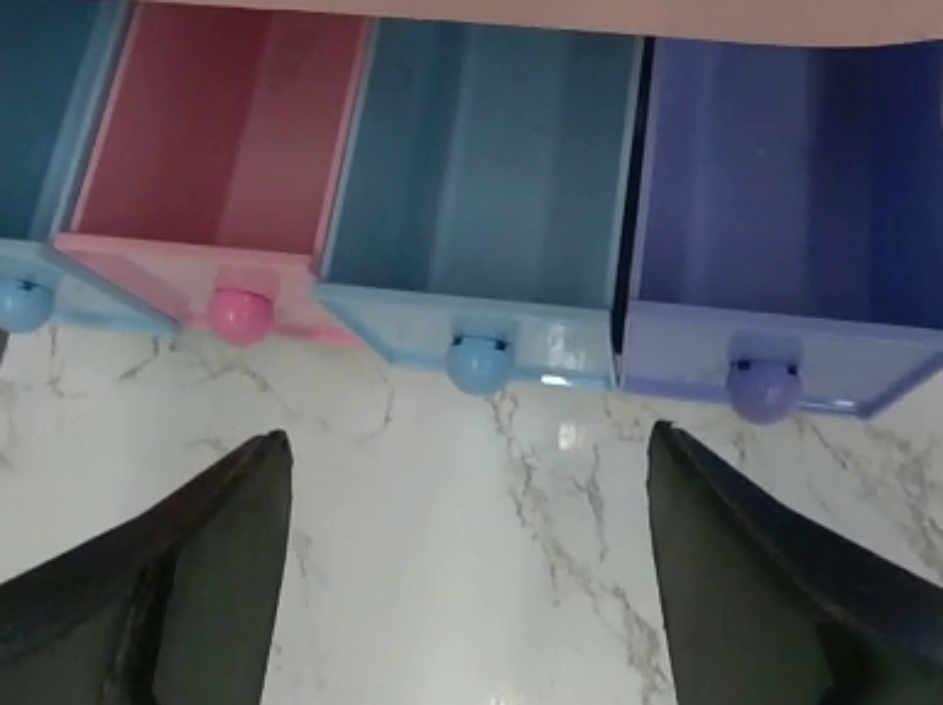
What does the round knob located at (765,387) measure across, in cm?
Answer: 1.7
Distance, the round knob located at (765,387) to the purple-blue plastic bin located at (797,253), in cm?
Answer: 7.0
Estimate the distance between the camera and the purple-blue plastic bin located at (797,253). Use cm.
Answer: 29.5
